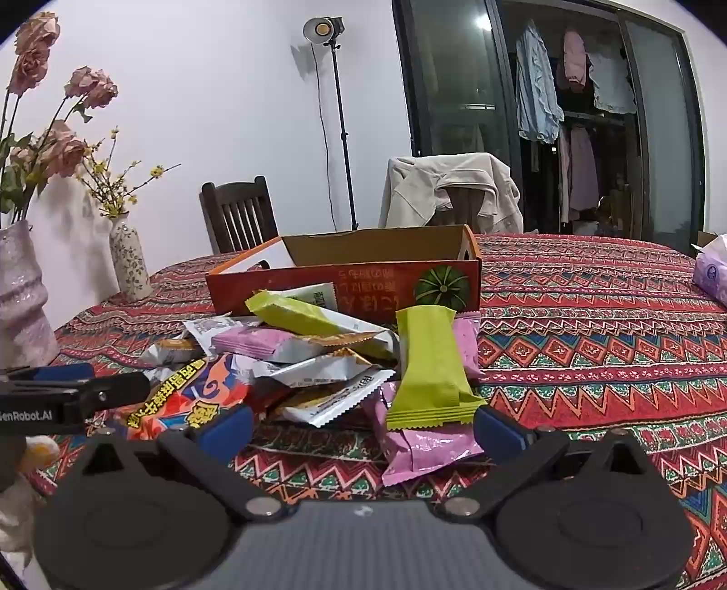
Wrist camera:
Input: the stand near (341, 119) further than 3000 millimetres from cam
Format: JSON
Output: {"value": false}
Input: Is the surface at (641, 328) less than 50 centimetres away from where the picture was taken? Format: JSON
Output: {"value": true}
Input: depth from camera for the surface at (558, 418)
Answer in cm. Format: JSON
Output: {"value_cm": 20}
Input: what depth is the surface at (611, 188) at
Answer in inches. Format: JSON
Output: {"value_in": 110}
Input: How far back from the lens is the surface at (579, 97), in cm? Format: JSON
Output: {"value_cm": 198}
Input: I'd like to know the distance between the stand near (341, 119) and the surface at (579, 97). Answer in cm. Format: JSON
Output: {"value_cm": 219}
